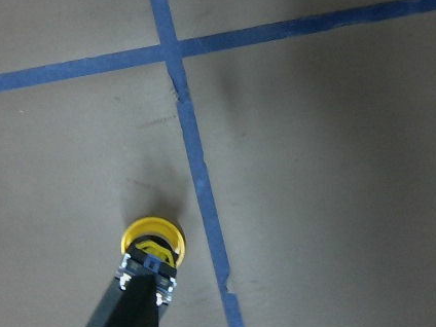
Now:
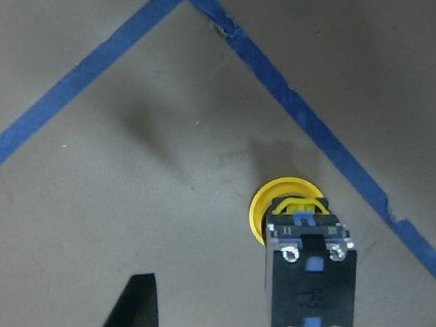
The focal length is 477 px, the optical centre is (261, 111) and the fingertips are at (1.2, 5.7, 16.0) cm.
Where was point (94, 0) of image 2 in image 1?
[100, 26]
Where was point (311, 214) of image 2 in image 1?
[160, 261]
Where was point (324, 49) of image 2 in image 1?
[240, 148]
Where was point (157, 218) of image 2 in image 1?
[59, 197]
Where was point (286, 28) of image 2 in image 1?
[222, 119]
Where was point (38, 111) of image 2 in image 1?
[17, 78]
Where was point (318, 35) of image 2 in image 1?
[241, 137]
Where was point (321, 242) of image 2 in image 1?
[152, 286]
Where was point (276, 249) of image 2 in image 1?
[116, 276]
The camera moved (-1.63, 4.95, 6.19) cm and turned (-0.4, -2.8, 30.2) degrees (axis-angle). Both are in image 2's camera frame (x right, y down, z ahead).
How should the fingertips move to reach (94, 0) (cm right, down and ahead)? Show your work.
Match in image 1: (100, 26)
Lens distortion: small
With the camera's turn undone = (100, 26) rotated by (0.4, 2.8, -30.2) degrees = (103, 109)
Disparity in y = 109 - 0 = 109 px
Pixels from centre = 109 - 111 = -2 px
Depth = (focal length * move down - pixels from centre * move ahead) / disparity = (477 * 4.95 - (-2) * 6.19) / 109 = (2361.15 - (-12.38)) / 109 = 2373.53 / 109 = 21.8 cm
Right of the camera = (x - centre x) * depth / focal length = (94 - 261) * 21.8 / 477 = -7.6 cm
Down from the camera = (y - centre y) * depth / focal length = (0 - 111) * 21.8 / 477 = -5.1 cm
From the fingertips = (right, down, depth) - fingertips = (-7.6, -5.1, 21.8) - (1.2, 5.7, 16.0) = (-8.8, -10.8, 5.8) cm
Between the fingers? no
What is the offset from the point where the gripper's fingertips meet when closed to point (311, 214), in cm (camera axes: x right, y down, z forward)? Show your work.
Match in image 1: (160, 261)
Lens distortion: small
With the camera's turn undone = (160, 261) rotated by (0.4, 2.8, -30.2) degrees = (271, 281)
Disparity in y = 281 - 214 = 67 px
Pixels from centre = 281 - 111 = 170 px
Depth = (focal length * move down - pixels from centre * move ahead) / disparity = (477 * 4.95 - 170 * 6.19) / 67 = (2361.15 - 1052.3) / 67 = 1308.85 / 67 = 19.5 cm
Right of the camera = (x - centre x) * depth / focal length = (311 - 261) * 19.5 / 477 = 2.0 cm
Down from the camera = (y - centre y) * depth / focal length = (214 - 111) * 19.5 / 477 = 4.2 cm
From the fingertips = (right, down, depth) - fingertips = (2.0, 4.2, 19.5) - (1.2, 5.7, 16.0) = (0.8, -1.5, 3.5) cm
Between the fingers? no
